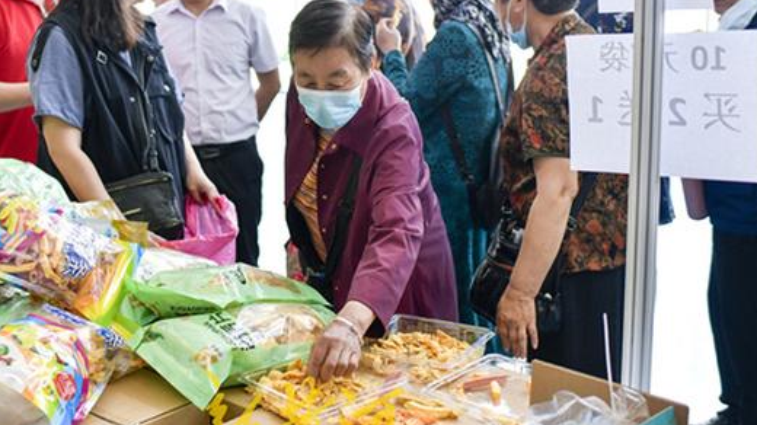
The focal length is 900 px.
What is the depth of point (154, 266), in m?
1.455
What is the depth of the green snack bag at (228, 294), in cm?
141.8
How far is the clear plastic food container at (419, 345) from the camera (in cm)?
138.7
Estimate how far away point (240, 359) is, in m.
1.293
